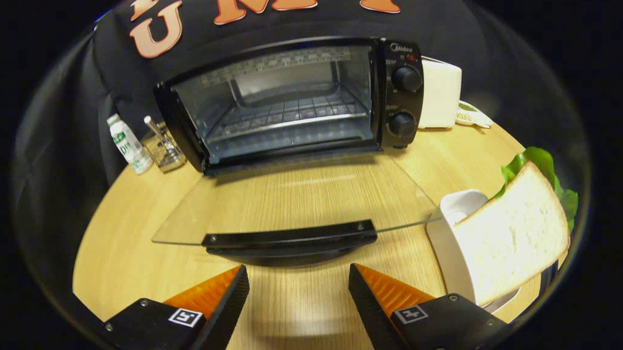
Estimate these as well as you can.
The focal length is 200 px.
The wooden table at [296, 321] has a depth from the camera of 13.4 centimeters.
Comparing the white dish at [451, 247] with the white appliance at [440, 102], the nearer to the camera is the white dish.
Of the two, the black toaster oven at [399, 93] and the point at [141, 145], the farther is the point at [141, 145].
Seen from the camera, the point at [126, 220] lies at a depth of 24.7 centimeters.
In terms of distance to the camera, between the point at [389, 150] and the point at [242, 220] the larger belongs to the point at [389, 150].
The camera is separated from the point at [189, 132] by 23.8 centimeters.
Of the point at [134, 120] and the point at [430, 167], the shallower in depth is the point at [430, 167].
